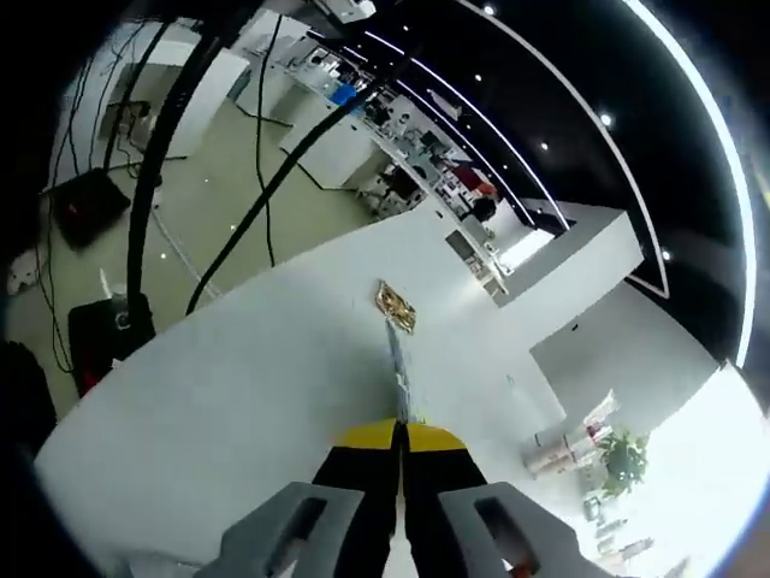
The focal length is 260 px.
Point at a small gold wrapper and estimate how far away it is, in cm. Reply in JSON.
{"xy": [391, 304], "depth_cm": 30.8}
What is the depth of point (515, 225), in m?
5.633
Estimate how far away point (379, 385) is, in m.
0.206
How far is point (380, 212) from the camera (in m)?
3.083
